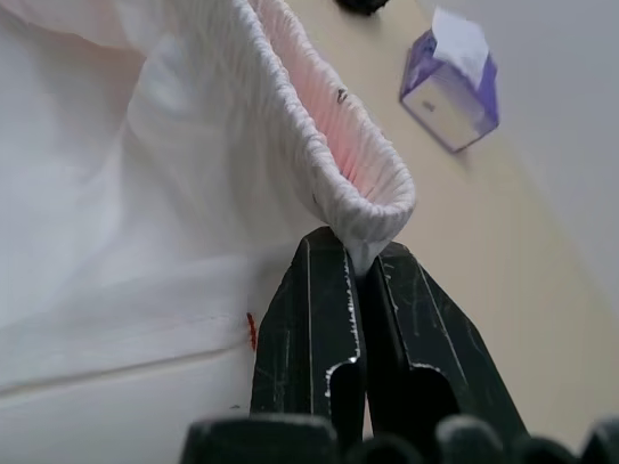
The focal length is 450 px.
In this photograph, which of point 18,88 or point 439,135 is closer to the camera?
point 18,88

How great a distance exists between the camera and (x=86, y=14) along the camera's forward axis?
191mm

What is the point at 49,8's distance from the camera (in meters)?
0.192

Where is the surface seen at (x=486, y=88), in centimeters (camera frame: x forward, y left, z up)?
(45.2, -18.0, 14.6)

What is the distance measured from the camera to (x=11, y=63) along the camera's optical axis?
0.188m

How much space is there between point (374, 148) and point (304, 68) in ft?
0.089

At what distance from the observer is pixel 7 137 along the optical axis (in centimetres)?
17.8

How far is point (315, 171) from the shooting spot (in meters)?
0.079

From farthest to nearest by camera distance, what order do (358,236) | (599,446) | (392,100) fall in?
(392,100) → (358,236) → (599,446)

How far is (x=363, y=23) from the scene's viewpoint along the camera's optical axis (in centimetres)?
47.8

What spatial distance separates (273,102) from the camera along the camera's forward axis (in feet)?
0.298

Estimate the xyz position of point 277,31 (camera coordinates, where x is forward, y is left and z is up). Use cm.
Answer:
(10.4, 0.7, 4.7)

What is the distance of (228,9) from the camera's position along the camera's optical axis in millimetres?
102

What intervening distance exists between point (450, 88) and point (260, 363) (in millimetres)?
433

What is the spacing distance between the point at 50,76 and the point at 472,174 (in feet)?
1.373

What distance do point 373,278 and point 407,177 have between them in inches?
0.79

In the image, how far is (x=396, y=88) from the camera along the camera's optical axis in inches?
18.27

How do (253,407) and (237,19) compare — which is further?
(237,19)

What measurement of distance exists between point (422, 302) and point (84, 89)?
0.620ft

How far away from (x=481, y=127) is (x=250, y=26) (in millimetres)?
414

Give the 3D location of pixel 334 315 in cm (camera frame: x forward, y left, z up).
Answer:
(6.4, -0.4, -1.2)

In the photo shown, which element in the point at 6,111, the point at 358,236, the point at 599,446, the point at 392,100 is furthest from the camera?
the point at 392,100

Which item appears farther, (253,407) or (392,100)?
(392,100)
